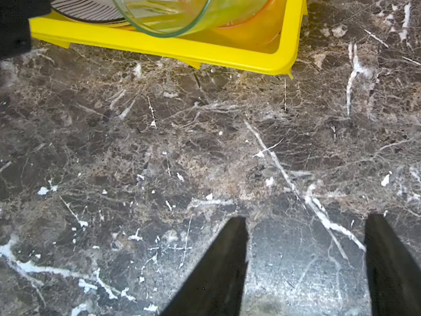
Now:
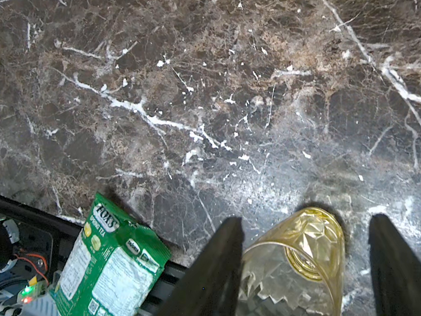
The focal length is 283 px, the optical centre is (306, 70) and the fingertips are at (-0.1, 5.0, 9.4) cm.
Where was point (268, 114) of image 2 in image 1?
[183, 251]
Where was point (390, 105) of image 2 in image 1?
[313, 235]
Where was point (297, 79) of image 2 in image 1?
[217, 210]
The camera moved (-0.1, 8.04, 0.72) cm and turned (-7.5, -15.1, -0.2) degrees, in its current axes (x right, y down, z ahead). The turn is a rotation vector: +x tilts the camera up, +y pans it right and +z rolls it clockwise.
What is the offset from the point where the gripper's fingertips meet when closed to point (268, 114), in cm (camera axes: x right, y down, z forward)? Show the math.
Match in image 1: (183, 251)
Lens distortion: small, but non-square pixels can throw off triangulation
Depth by eye ≈ 30.6 cm
Right of the camera ≈ -4.0 cm
Down from the camera ≈ 4.4 cm
Offset = (right, down, depth) − fingertips = (-4.0, 4.4, 30.6) − (-0.1, 5.0, 9.4) = (-3.9, -0.6, 21.2) cm
If I closed now, would that point be between the fingertips? no
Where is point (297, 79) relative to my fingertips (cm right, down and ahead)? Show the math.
Match in image 1: (217, 210)
Lens distortion: small, but non-square pixels can throw off triangulation
Depth by eye ≈ 29.8 cm
Right of the camera = (x − centre x) × depth / focal length = (297 − 306) × 29.8 / 283 = -0.9 cm
Down from the camera = (y − centre y) × depth / focal length = (79 − 70) × 29.8 / 283 = 0.9 cm
Offset = (right, down, depth) − fingertips = (-0.9, 0.9, 29.8) − (-0.1, 5.0, 9.4) = (-0.8, -4.1, 20.4) cm
If I closed now, would that point be between the fingertips? no
